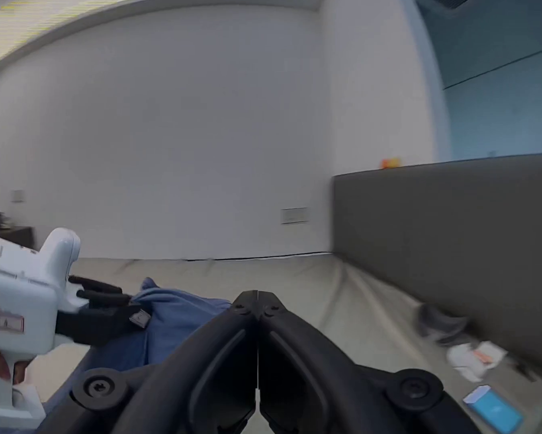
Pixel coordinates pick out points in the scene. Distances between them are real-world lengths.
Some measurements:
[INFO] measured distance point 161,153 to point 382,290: 55 inches
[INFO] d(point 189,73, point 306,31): 37 inches
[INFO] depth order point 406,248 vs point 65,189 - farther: Point 65,189
